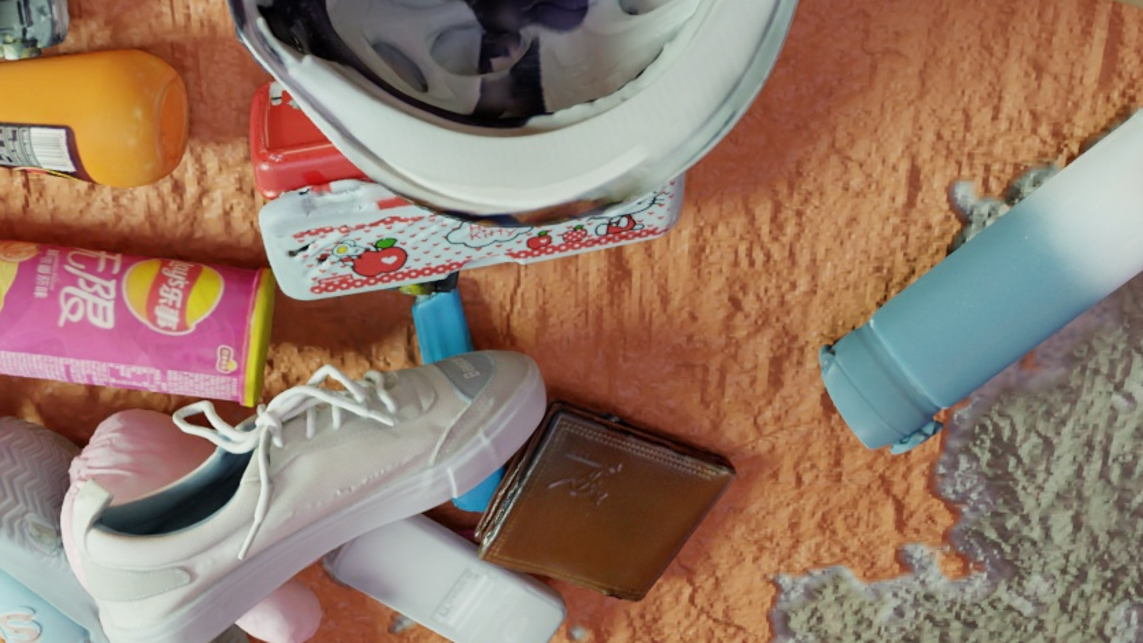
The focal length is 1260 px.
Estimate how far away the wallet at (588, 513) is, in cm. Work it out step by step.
Opposite edges: (505, 468), (691, 536)
True span parallel to the image plane ≈ 11.2 cm
Span in pixels = √((691 − 505)² + (536 − 468)²) = 198 px
Depth = focal length × true span ÷ span in pixels = 1260 × 11.2 ÷ 198 = 71.3 cm
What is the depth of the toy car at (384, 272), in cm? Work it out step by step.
Opposite edges: (274, 272), (472, 259)
True span parallel to the image plane ≈ 10.2 cm
Span in pixels = √((472 − 274)² + (272 − 259)²) = 198 px
Depth = focal length × true span ÷ span in pixels = 1260 × 10.2 ÷ 198 = 64.9 cm
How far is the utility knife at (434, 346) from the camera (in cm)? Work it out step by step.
Opposite edges: (431, 283), (483, 511)
True span parallel to the image plane ≈ 12.9 cm
Span in pixels = √((483 − 431)² + (511 − 283)²) = 234 px
Depth = focal length × true span ÷ span in pixels = 1260 × 12.9 ÷ 234 = 69.5 cm
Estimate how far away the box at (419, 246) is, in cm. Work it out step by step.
Opposite edges: (248, 118), (679, 216)
True span parallel to the image plane ≈ 21.4 cm
Span in pixels = √((679 − 248)² + (216 − 118)²) = 442 px
Depth = focal length × true span ÷ span in pixels = 1260 × 21.4 ÷ 442 = 61.0 cm
